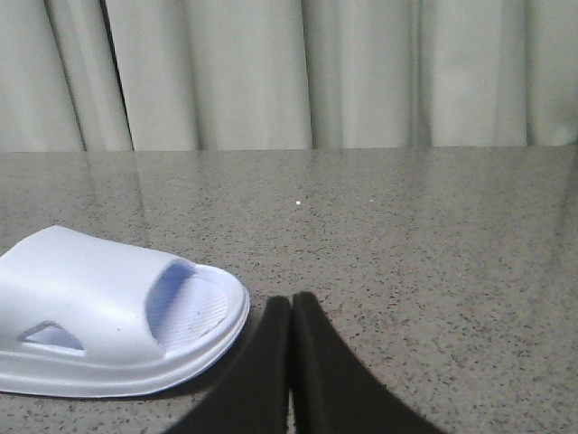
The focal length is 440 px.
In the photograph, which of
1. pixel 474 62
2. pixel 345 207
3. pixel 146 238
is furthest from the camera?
pixel 474 62

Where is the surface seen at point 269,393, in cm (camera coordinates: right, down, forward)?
(-0.4, 3.0, 7.1)

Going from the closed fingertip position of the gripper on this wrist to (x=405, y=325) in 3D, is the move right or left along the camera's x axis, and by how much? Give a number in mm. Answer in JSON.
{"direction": "right", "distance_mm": 65}

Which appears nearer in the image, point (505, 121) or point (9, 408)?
point (9, 408)

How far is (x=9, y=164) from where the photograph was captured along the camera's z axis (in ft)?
1.991

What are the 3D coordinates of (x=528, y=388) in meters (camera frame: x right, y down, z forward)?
(0.113, 0.086, 0.213)

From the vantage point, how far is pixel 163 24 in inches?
22.84

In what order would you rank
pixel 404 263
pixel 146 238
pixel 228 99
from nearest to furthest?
pixel 404 263 < pixel 146 238 < pixel 228 99

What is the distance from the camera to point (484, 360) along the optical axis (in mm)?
231

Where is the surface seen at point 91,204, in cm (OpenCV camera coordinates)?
(-20.6, -0.3, 45.7)

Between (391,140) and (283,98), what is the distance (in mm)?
160

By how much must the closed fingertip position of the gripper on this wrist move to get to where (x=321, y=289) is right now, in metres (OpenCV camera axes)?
(0.018, 0.023, 0.179)

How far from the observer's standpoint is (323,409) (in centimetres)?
6.6

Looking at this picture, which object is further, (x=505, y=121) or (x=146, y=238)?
(x=505, y=121)

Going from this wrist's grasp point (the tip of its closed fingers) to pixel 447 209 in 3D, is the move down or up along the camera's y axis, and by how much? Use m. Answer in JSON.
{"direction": "up", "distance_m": 0.030}

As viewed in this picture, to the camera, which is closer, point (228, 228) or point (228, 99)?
point (228, 228)

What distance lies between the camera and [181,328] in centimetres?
24.0

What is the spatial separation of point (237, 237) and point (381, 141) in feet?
1.037

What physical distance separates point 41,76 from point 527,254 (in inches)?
25.04

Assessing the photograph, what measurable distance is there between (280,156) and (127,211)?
0.228m

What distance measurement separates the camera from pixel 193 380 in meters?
0.225

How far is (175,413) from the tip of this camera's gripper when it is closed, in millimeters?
124

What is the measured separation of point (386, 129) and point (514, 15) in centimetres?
20.0

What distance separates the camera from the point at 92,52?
59.7cm

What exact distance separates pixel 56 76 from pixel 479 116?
0.582 meters

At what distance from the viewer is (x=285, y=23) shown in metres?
0.564

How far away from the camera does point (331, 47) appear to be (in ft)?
1.921
